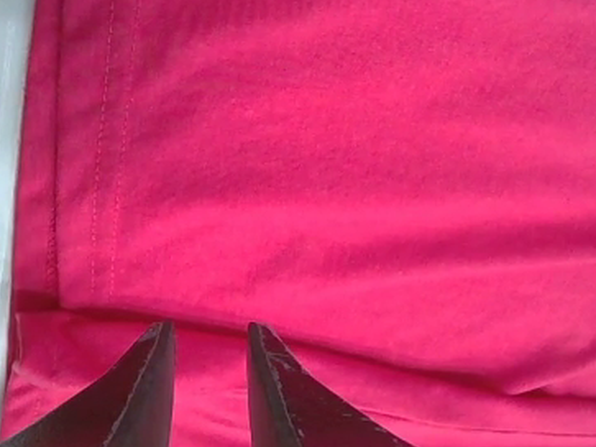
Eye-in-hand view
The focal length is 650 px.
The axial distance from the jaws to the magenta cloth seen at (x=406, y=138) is 2.8 inches.
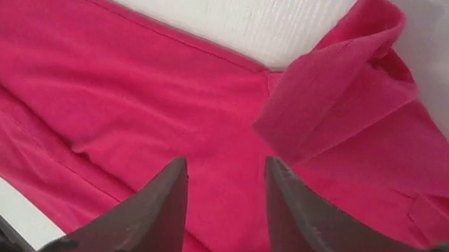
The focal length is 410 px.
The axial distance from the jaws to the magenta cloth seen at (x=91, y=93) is 7.1 inches.
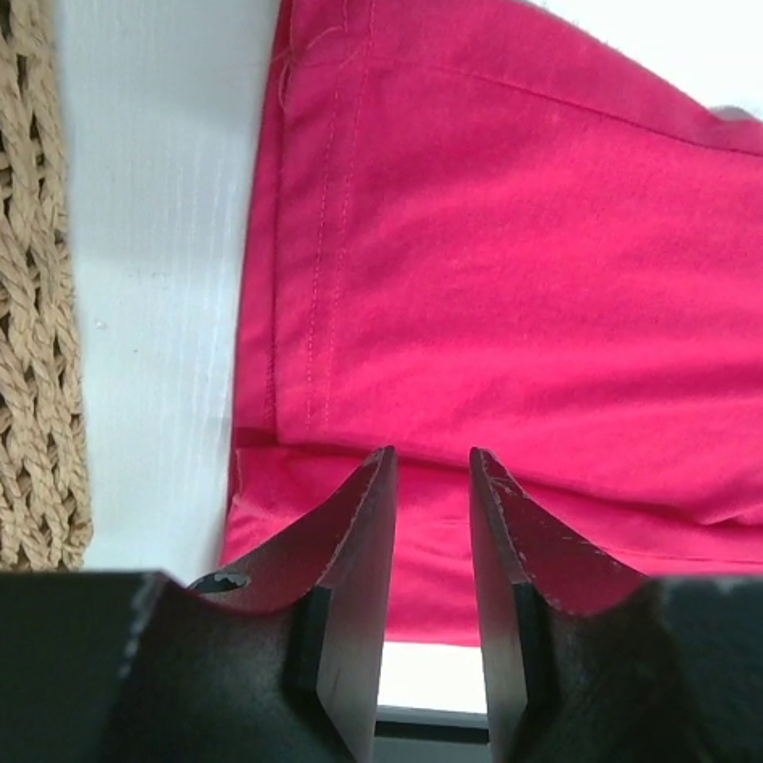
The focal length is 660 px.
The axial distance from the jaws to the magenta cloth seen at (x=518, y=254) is 3.2 inches.
